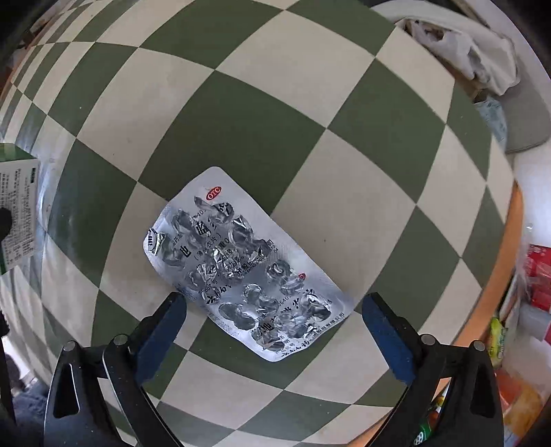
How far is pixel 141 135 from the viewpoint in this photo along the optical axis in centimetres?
8.7

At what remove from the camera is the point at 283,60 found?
0.288 ft

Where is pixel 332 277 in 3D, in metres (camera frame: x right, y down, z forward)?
(0.031, 0.023, 0.108)

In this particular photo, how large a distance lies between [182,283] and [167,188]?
4.9cm

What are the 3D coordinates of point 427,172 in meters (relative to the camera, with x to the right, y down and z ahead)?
(0.097, -0.039, 0.104)

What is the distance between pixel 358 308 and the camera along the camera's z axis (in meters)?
0.113

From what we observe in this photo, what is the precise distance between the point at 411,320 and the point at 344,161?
0.121m

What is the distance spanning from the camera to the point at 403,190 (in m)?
0.104

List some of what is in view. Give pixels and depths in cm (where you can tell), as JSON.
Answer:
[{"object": "green-and-white checked table", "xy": [262, 113], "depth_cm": 9.4}, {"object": "crumpled silver blister pack", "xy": [241, 265], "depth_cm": 10.0}, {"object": "printed carton", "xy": [19, 213]}]

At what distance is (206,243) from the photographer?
0.097m

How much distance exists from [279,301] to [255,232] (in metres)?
0.037

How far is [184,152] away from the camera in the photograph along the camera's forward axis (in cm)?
9.2

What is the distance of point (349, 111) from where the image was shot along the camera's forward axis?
96mm

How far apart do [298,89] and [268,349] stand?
14.6 centimetres

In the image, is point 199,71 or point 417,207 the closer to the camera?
point 199,71

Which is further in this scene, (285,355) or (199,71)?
(285,355)

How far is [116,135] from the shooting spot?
8.5cm
